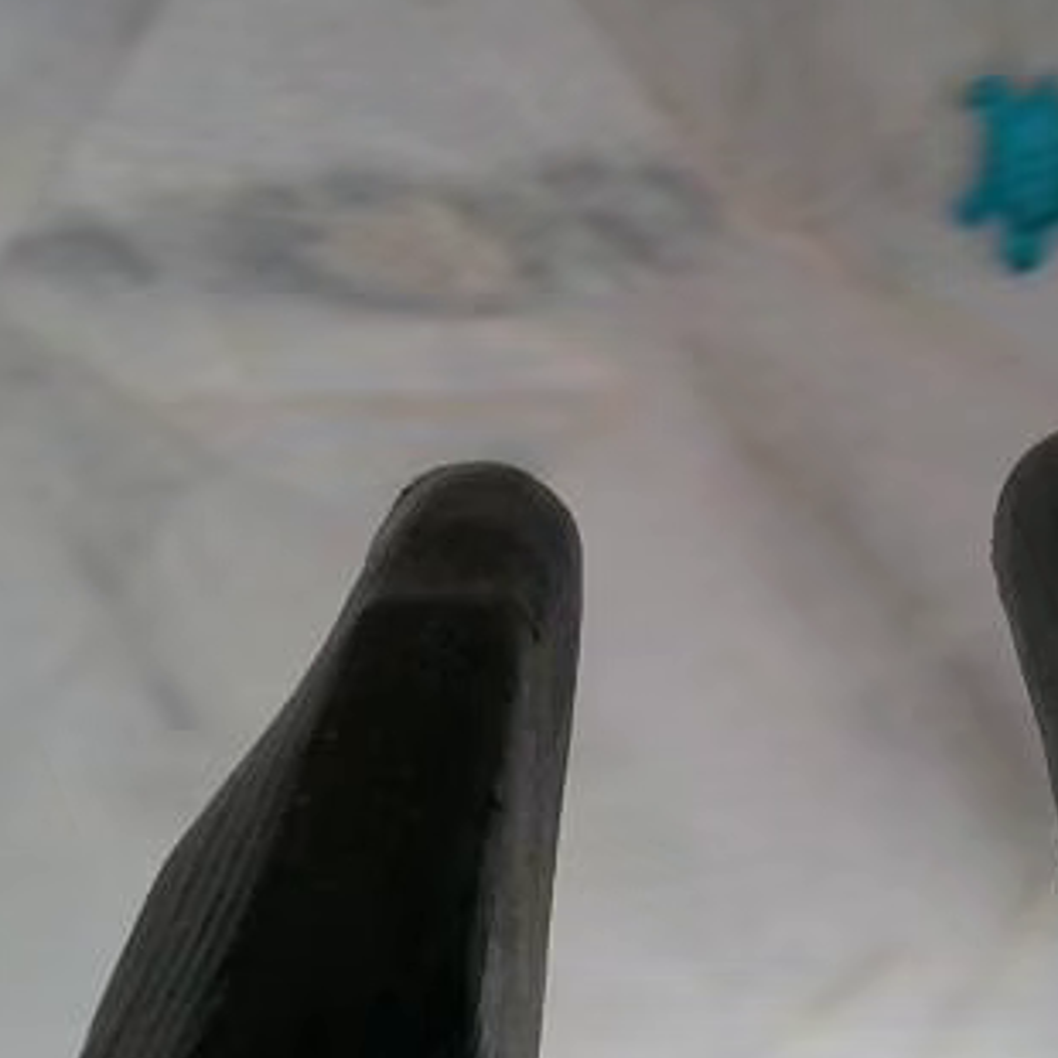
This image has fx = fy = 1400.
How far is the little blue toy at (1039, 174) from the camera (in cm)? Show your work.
Actual span ≈ 9.0 cm
Edges: (1030, 272), (1048, 79)
Apparent span = √((1048 − 1030)² + (272 − 79)²) = 194 px
Depth = focal length × actual span / apparent span = 1400 × 9.0 / 194 = 64.9 cm
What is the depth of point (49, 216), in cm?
77.5
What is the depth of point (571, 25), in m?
0.686
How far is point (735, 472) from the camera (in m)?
0.661
